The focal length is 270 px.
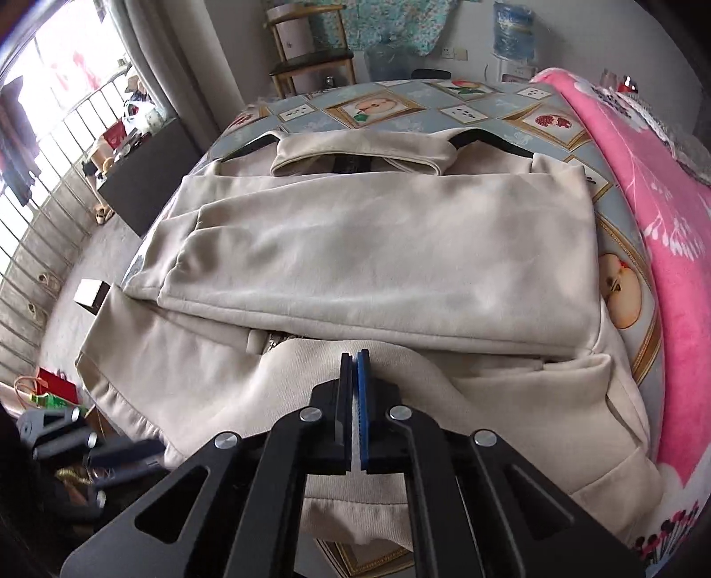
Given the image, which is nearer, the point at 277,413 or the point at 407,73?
the point at 277,413

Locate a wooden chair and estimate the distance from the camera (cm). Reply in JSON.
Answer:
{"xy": [310, 62], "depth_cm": 95.7}

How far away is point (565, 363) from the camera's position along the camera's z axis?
129mm

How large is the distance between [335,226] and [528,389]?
7.48 inches

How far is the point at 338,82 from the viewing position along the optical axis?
4.874 feet

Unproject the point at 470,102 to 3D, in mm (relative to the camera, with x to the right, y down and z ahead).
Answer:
(204, -329, 354)

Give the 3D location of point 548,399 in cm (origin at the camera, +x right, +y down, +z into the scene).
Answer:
(11.6, 6.3, 12.2)

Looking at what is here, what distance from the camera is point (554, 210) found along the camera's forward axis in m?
0.18

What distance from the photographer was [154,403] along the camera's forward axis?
0.17m

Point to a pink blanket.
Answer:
(657, 222)

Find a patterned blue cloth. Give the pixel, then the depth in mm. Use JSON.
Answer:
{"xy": [400, 106], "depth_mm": 369}

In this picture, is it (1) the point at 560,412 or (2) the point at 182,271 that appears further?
(2) the point at 182,271

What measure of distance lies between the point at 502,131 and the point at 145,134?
1560mm

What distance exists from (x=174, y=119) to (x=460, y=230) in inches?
61.24

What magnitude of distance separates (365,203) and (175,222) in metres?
0.22

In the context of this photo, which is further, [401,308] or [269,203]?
[269,203]

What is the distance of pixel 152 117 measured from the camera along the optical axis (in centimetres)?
91.6

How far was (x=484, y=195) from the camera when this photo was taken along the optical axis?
20.7cm

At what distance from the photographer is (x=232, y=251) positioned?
0.23m

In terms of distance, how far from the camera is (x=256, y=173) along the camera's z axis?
12.09 inches

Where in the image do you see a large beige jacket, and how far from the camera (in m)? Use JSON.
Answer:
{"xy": [378, 248], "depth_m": 0.208}
